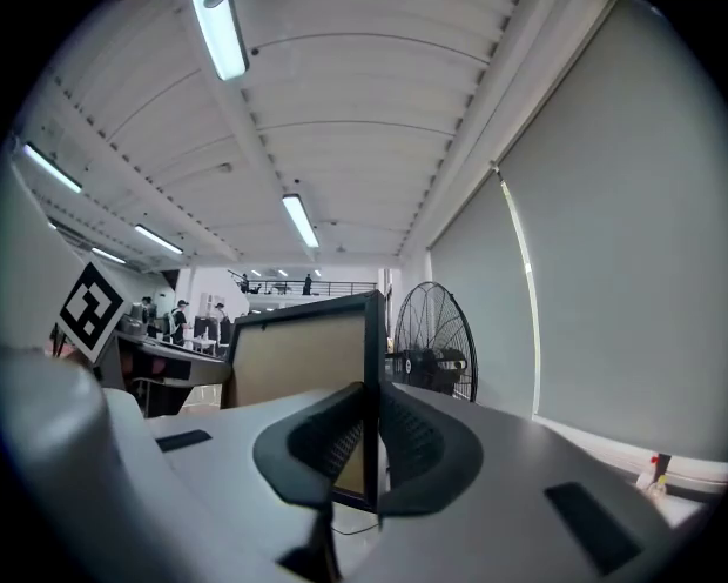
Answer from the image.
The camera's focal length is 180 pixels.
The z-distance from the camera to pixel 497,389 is 123 centimetres.
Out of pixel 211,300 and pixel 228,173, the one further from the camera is pixel 211,300.
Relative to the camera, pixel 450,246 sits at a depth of 227 centimetres.
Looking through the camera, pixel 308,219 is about 228 centimetres away.
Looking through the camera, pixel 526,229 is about 101 centimetres away.
